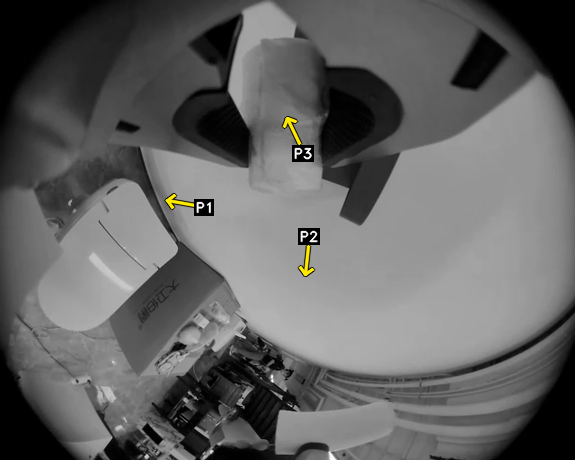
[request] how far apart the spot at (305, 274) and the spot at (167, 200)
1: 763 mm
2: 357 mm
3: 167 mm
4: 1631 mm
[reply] 1
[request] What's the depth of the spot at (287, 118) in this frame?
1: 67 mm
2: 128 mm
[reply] 1
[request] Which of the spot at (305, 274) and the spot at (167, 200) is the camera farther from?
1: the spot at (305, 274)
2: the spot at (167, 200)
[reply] 2
